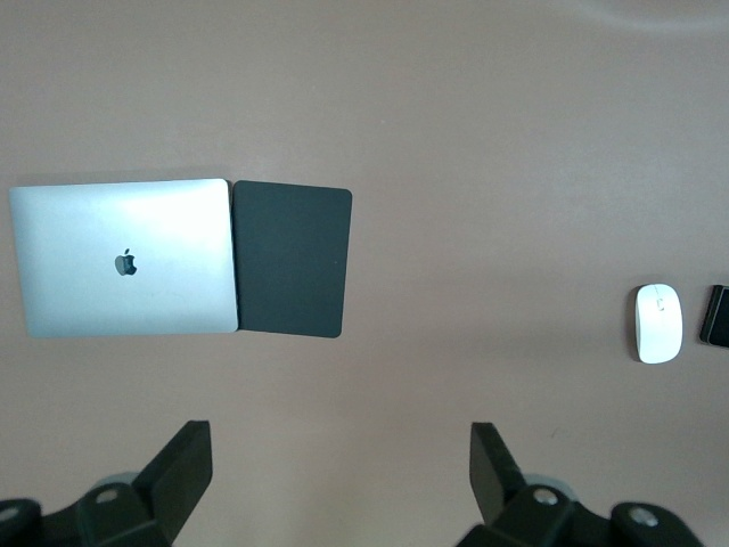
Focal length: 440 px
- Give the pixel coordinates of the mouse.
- column 658, row 324
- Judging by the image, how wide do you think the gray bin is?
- This photo doesn't show any gray bin.
